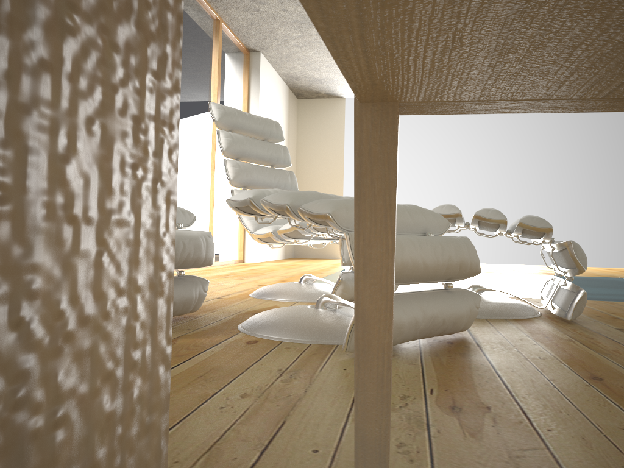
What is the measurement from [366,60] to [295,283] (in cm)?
236

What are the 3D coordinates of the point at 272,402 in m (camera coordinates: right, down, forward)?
(-0.07, 0.32, 0.92)

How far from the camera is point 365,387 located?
1.44ft

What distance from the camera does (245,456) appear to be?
69 cm

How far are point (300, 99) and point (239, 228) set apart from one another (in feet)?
9.94

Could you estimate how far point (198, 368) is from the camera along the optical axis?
1145mm

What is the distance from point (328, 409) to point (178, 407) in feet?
0.81

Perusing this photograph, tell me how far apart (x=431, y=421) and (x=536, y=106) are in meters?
0.59

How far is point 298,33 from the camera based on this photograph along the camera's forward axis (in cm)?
570

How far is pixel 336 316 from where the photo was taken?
62.4 inches

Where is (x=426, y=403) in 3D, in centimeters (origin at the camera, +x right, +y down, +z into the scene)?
(20, 32, 94)

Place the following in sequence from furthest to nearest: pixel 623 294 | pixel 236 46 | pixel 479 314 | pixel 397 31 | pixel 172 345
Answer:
1. pixel 236 46
2. pixel 623 294
3. pixel 479 314
4. pixel 172 345
5. pixel 397 31

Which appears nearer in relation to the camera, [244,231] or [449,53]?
[449,53]

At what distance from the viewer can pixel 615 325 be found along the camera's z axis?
195 cm

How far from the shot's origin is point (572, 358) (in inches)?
53.0

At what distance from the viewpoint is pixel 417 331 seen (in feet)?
4.56

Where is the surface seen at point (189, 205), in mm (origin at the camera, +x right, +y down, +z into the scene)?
(-1066, -106, 4712)

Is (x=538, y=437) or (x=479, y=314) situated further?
(x=479, y=314)

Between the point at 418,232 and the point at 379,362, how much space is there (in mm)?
1201

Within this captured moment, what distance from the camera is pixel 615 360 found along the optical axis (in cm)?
134

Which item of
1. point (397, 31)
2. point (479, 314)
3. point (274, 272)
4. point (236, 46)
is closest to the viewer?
point (397, 31)

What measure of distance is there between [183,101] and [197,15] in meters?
0.86

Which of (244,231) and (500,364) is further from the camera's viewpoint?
(244,231)
